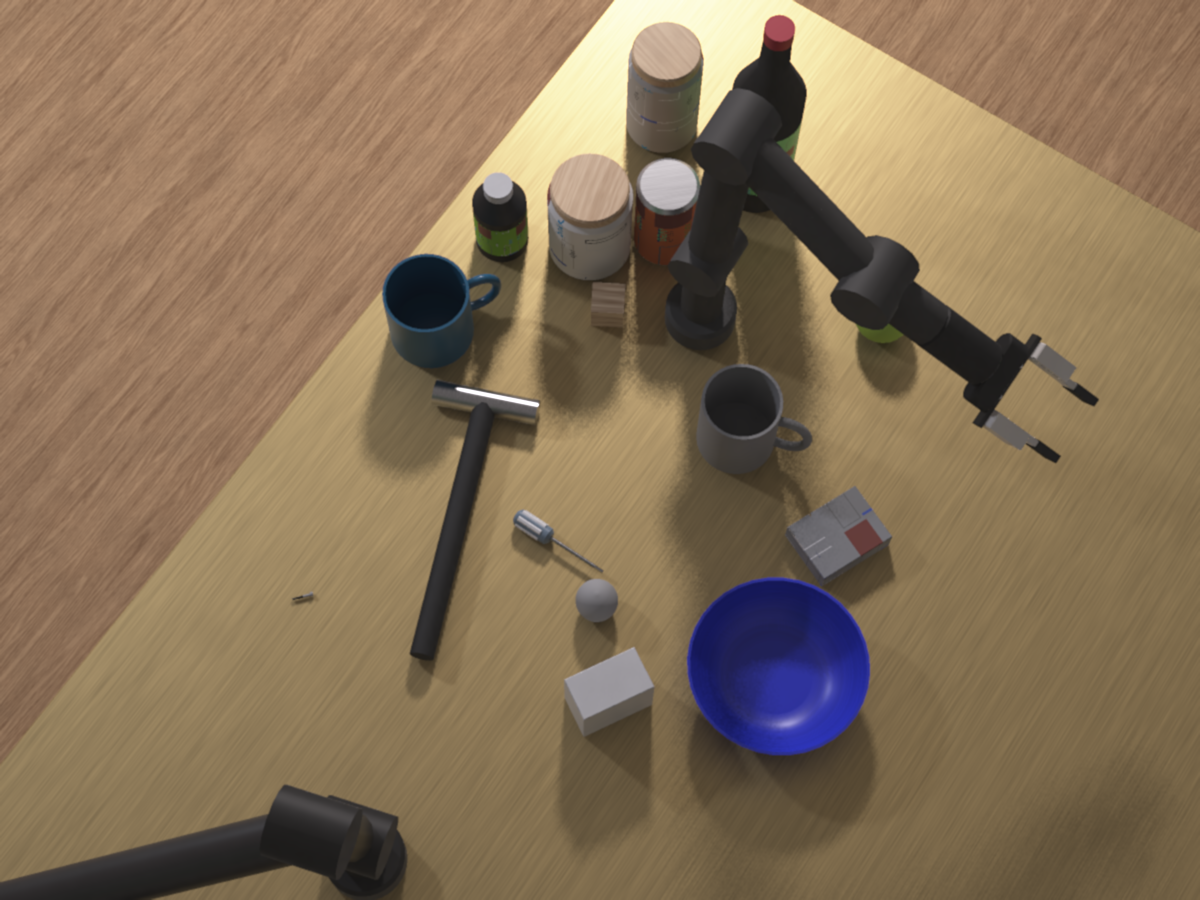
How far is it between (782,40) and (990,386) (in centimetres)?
38.7

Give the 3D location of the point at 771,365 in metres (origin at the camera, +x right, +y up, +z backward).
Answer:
(0.181, 0.089, -2.099)

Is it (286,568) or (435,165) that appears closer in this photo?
(286,568)

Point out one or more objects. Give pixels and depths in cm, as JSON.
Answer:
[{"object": "jar", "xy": [664, 87], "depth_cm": 206.7}, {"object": "bottle", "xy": [500, 218], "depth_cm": 206.0}]

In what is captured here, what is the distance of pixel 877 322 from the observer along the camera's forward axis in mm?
1759

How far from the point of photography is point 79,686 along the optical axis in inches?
77.44

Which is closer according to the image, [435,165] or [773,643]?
[773,643]

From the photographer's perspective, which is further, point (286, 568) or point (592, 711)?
point (286, 568)

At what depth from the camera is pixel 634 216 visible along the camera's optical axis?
2.163 meters

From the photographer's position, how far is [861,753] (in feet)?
6.392

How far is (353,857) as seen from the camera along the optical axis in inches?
67.65

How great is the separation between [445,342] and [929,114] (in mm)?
612

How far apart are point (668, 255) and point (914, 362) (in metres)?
0.284

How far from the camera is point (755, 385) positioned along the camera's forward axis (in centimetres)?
202.7

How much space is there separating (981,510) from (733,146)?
536 mm

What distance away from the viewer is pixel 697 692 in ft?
6.312

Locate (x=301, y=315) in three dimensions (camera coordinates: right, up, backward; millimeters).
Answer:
(-426, 192, -2831)

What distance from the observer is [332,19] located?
3012 mm
